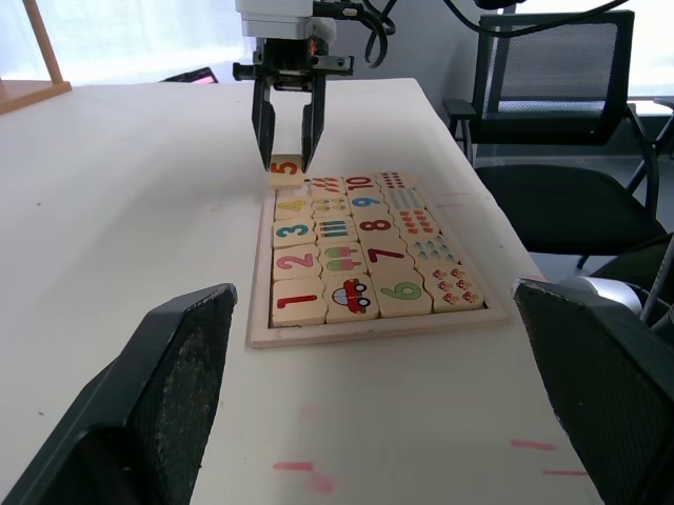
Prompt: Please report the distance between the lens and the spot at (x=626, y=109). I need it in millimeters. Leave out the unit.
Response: 1073

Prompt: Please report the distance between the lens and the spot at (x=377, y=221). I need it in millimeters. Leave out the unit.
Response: 292

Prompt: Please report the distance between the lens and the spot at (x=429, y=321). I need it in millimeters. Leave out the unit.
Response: 207

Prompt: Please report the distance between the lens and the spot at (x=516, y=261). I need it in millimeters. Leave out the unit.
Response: 258

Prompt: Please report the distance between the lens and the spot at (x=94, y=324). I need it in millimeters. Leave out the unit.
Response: 213

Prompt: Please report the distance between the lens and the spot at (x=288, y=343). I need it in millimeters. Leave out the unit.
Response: 200

